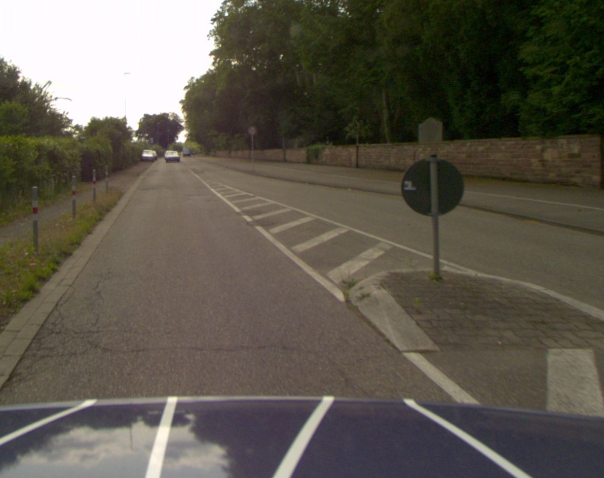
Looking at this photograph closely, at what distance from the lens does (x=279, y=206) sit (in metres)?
12.5

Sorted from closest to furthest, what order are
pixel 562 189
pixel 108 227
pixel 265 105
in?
1. pixel 108 227
2. pixel 562 189
3. pixel 265 105

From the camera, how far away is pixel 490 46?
2005cm

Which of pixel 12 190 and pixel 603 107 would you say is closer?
pixel 12 190

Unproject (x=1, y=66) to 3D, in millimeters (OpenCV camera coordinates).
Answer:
(-15693, -8867, 20236)

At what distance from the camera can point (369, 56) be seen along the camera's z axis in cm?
2561

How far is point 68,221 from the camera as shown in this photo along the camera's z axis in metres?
9.48

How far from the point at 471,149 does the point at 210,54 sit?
56.4 m

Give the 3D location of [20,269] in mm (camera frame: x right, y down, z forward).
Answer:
(-3860, 487, 5719)

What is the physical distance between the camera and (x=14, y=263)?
19.5ft

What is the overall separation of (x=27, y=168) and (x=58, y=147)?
296 cm

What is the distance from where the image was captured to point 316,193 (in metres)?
16.3

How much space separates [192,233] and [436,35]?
1436 centimetres

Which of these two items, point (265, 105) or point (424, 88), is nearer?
point (424, 88)

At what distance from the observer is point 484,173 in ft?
67.2

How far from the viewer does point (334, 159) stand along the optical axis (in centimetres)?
3468

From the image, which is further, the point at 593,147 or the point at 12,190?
the point at 593,147

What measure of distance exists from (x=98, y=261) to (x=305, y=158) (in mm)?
34472

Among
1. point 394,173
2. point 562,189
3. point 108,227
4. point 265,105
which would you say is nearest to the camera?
point 108,227

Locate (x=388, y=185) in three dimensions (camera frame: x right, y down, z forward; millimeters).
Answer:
(2966, -2071, 18850)

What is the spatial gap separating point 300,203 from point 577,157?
896 cm

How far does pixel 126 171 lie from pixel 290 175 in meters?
13.5

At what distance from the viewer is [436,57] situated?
22272 mm
